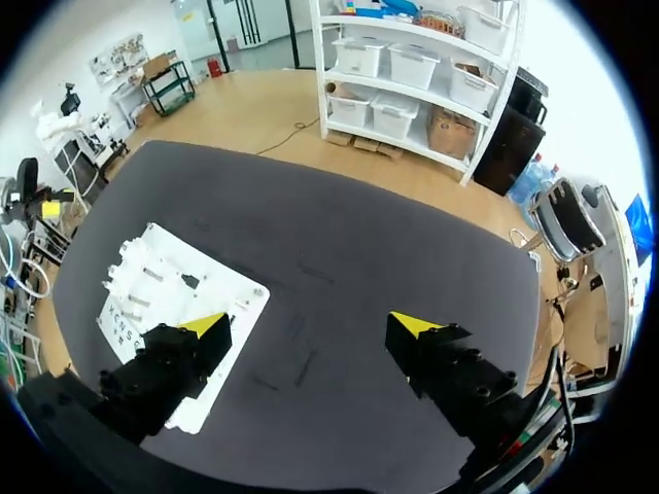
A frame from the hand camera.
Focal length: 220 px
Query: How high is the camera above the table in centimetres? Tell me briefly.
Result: The camera is 28.0 cm above the table.
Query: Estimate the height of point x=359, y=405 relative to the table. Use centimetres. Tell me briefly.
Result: Relative to the table, the height of point x=359, y=405 is 0.0 cm.
